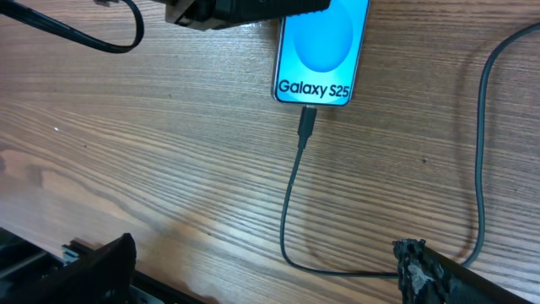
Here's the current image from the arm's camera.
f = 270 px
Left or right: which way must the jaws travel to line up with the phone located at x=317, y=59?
right
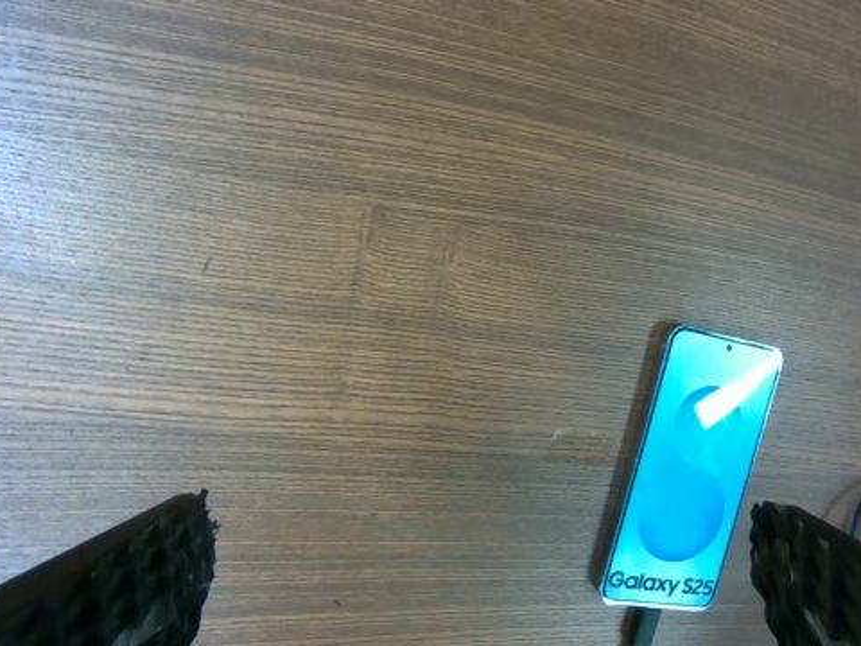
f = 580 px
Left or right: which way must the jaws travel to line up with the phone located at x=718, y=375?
right
